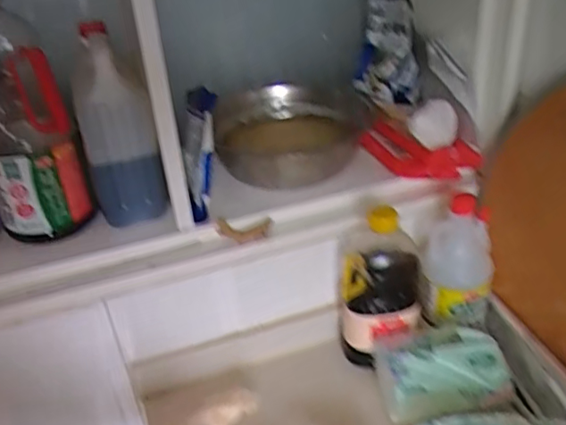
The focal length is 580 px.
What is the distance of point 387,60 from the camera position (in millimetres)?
808

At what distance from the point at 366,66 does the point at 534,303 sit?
1.338 ft

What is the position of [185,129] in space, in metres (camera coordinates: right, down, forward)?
(-0.124, -0.105, 0.729)

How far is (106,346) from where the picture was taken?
0.71 meters

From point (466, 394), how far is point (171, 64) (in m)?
0.71

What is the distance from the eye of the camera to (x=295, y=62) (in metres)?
1.11

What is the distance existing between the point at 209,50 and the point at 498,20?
1.650 feet

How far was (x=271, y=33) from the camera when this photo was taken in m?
1.02

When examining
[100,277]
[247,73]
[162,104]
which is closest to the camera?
[162,104]

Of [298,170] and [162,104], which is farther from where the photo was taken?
[298,170]

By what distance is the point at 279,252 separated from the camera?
720 mm

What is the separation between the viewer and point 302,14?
1.00 meters

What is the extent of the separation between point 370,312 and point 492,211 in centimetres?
21.7

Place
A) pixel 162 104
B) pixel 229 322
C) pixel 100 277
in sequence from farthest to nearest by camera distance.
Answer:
pixel 229 322
pixel 100 277
pixel 162 104

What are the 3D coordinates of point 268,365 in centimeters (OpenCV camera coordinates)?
(-2.0, 20.7, 77.8)

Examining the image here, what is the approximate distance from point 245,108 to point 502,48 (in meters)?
0.37

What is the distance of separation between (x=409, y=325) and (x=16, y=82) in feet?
1.84

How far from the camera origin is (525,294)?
72.7 centimetres

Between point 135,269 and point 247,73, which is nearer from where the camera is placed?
point 135,269

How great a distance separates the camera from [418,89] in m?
0.81

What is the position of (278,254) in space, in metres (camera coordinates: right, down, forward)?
(-0.006, 0.053, 0.721)

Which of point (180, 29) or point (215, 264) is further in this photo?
point (180, 29)

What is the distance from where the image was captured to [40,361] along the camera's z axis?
2.274 ft
